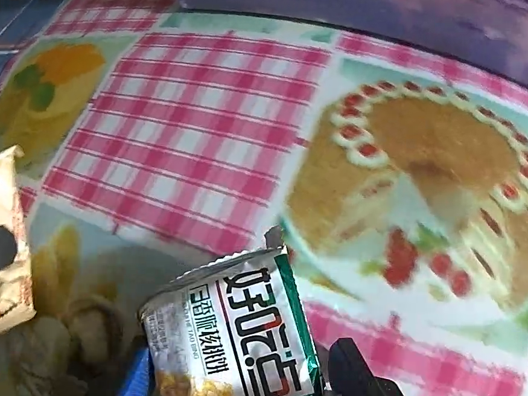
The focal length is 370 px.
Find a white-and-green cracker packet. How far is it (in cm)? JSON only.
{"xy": [240, 383], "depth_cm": 10.2}
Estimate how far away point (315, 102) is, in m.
0.161
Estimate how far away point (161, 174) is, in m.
0.167
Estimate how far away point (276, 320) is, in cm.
10.8
